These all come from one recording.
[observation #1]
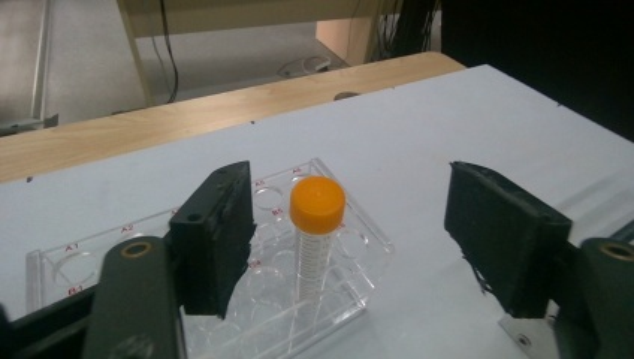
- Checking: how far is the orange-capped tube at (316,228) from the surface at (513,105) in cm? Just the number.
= 42.2
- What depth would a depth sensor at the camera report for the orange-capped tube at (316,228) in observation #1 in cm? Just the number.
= 11.8
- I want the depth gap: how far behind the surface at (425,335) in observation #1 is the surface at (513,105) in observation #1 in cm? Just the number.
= 22.1
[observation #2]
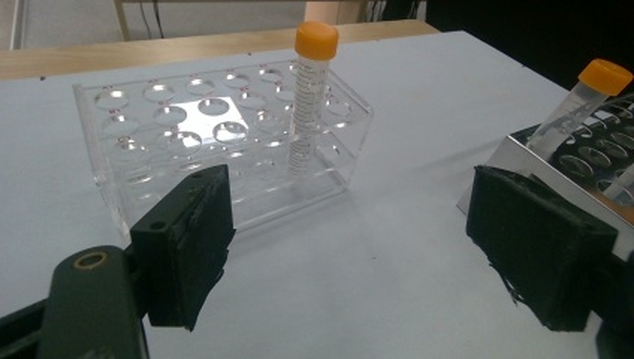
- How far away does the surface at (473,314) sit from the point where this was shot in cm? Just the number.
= 19.7
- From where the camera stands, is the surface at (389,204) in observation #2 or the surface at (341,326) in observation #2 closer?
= surface at (341,326) in observation #2
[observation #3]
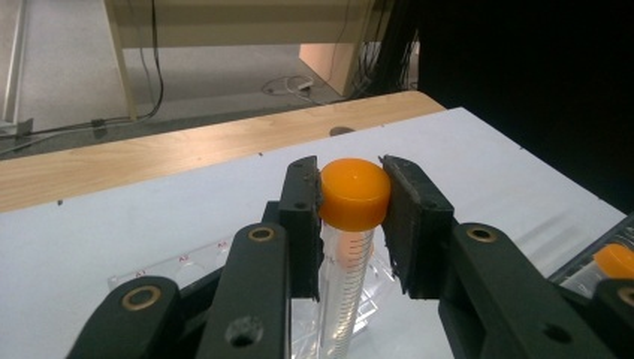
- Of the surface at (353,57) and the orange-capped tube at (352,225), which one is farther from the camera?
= surface at (353,57)
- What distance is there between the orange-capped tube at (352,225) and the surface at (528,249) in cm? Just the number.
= 34.2
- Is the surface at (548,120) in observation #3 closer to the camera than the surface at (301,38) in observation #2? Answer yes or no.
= no
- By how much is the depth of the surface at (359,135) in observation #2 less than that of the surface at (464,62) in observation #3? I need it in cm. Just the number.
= 101.4
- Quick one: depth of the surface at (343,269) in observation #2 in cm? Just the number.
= 20.4
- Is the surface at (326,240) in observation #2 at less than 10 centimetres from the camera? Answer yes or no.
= no
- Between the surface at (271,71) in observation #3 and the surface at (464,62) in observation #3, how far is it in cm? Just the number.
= 121.0
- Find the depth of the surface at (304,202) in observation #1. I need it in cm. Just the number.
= 11.7
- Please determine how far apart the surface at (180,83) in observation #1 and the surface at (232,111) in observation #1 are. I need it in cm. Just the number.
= 142.8
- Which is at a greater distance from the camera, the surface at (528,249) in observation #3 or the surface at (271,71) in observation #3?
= surface at (271,71) in observation #3
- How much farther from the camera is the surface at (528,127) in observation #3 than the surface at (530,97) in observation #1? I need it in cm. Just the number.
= 61.1
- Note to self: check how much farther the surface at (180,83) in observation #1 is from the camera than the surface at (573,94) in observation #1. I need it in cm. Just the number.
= 69.8
